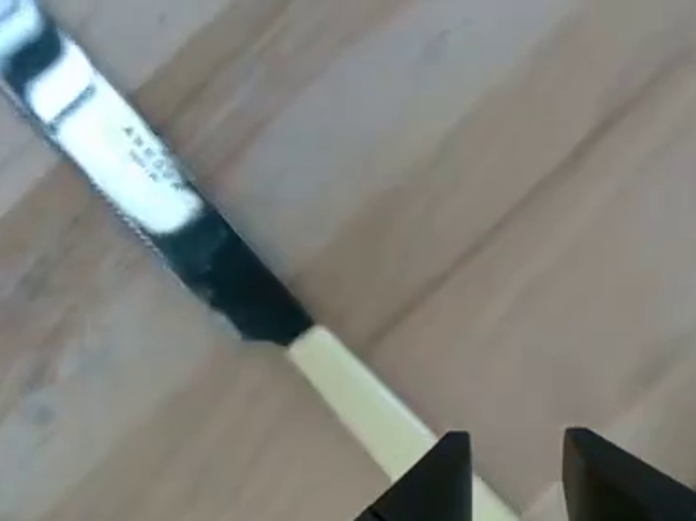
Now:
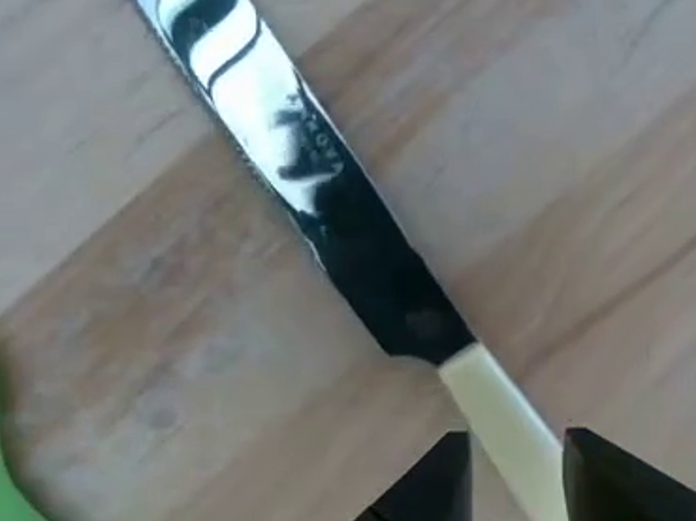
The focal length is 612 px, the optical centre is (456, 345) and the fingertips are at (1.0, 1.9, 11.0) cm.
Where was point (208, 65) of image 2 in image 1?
[52, 108]
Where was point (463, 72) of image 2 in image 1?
[280, 99]
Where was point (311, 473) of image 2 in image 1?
[187, 451]
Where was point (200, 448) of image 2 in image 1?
[82, 440]
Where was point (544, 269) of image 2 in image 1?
[373, 258]
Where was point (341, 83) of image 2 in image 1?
[172, 115]
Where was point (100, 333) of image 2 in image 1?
out of view
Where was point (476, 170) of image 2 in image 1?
[301, 182]
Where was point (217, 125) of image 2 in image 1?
[64, 157]
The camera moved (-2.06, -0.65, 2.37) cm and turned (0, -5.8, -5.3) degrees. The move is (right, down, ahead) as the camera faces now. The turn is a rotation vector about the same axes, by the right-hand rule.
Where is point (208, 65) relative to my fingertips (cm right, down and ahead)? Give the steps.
Match in image 1: (52, 108)
Lens distortion: small
Corrected for the turn = (52, 108) rotated by (0, 5.8, 5.3) degrees = (157, 90)
Parallax in x = 157 - 208 = -51 px
Pixels from centre = 157 - 456 = -299 px
Depth = (focal length * move right - pixels from centre * move ahead) / parallax = (612 * (-2.06) - (-299) * 2.37) / (-51) = (-1260.72 - (-708.63)) / (-51) = -552.09 / (-51) = 10.8 cm
Right of the camera = (x - centre x) * depth / focal length = (208 - 456) * 10.8 / 612 = -4.4 cm
Down from the camera = (y - centre y) * depth / focal length = (65 - 345) * 10.8 / 612 = -4.9 cm
Offset = (right, down, depth) - fingertips = (-4.4, -4.9, 10.8) - (1.0, 1.9, 11.0) = (-5.4, -6.8, -0.2) cm
Between the fingers? no
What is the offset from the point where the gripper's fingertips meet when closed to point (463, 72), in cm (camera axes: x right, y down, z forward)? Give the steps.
Match in image 1: (280, 99)
Lens distortion: small
Corrected for the turn = (280, 99) rotated by (0, 5.8, 5.3) degrees = (368, 92)
Parallax in x = 368 - 463 = -95 px
Pixels from centre = 368 - 456 = -88 px
Depth = (focal length * move right - pixels from centre * move ahead) / parallax = (612 * (-2.06) - (-88) * 2.37) / (-95) = (-1260.72 - (-208.56)) / (-95) = -1052.16 / (-95) = 11.1 cm
Right of the camera = (x - centre x) * depth / focal length = (463 - 456) * 11.1 / 612 = 0.1 cm
Down from the camera = (y - centre y) * depth / focal length = (72 - 345) * 11.1 / 612 = -5.0 cm
Offset = (right, down, depth) - fingertips = (0.1, -5.0, 11.1) - (1.0, 1.9, 11.0) = (-0.9, -6.9, 0.1) cm
Between the fingers? no
